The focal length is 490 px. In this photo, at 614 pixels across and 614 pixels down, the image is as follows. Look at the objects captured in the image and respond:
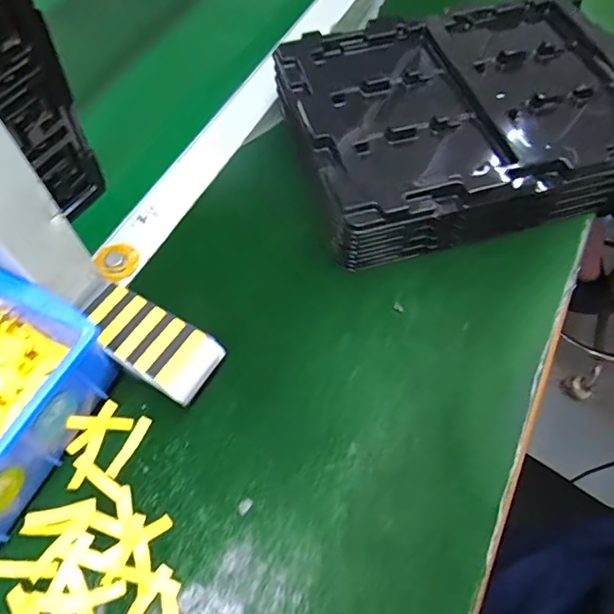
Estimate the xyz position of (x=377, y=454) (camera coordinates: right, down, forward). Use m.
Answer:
(0.043, 0.091, 0.295)

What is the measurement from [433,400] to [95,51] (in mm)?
1797

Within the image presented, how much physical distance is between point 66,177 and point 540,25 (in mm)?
412

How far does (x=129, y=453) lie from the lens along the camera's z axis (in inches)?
11.86

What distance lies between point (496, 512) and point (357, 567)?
0.282 ft

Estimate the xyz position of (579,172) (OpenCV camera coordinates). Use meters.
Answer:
(0.188, -0.091, 0.346)

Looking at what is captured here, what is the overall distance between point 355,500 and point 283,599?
6.5 centimetres

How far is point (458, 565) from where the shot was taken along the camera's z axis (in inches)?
10.23

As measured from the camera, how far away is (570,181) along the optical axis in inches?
13.73

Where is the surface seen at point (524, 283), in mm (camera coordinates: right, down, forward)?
(172, -17, 389)

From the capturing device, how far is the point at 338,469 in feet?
0.955

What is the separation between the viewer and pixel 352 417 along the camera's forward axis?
1.006ft

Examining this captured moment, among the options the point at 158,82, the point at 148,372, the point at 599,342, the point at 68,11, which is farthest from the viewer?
the point at 158,82

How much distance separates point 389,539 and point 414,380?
9.9cm

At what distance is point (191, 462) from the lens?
298mm

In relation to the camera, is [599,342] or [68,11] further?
[68,11]

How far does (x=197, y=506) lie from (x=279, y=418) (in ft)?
0.232

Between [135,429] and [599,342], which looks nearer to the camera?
[135,429]

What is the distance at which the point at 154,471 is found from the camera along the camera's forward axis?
0.970ft

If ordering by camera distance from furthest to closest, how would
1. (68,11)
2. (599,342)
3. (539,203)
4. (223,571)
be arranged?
(68,11)
(599,342)
(539,203)
(223,571)

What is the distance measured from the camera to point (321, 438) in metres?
0.300

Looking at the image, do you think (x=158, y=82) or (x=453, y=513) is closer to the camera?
(x=453, y=513)

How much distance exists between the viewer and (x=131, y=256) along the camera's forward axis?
379 millimetres
